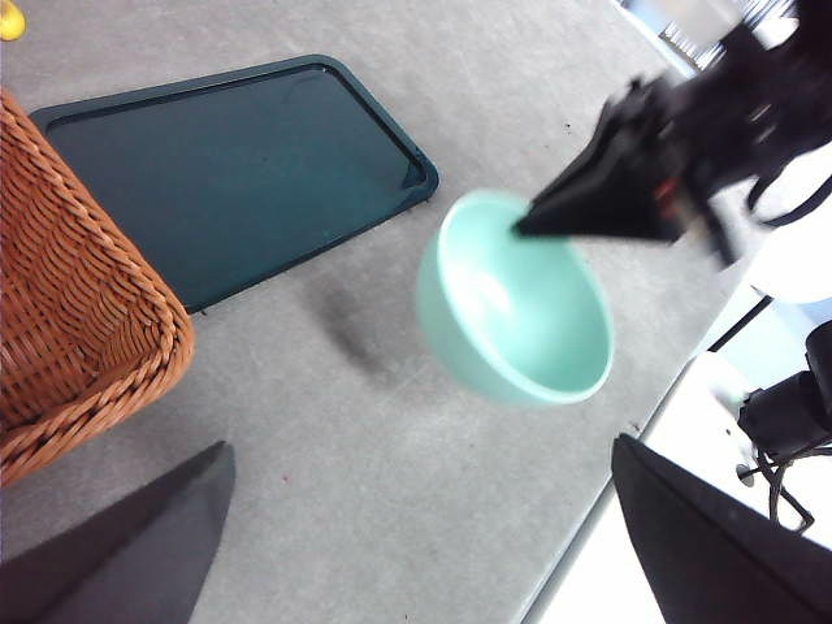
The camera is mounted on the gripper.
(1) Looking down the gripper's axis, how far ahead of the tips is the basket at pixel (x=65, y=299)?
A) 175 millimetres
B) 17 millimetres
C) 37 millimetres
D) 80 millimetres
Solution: A)
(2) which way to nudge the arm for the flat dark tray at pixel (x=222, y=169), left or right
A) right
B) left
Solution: B)
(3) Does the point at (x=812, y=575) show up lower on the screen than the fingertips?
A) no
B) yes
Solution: B)
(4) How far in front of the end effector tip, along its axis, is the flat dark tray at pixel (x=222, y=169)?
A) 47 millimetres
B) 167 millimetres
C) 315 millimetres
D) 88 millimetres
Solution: C)
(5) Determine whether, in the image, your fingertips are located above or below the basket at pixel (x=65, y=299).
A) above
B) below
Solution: B)
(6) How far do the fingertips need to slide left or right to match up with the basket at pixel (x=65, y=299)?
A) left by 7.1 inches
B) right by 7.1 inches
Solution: A)
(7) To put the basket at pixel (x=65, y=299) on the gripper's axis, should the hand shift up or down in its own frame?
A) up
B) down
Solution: B)
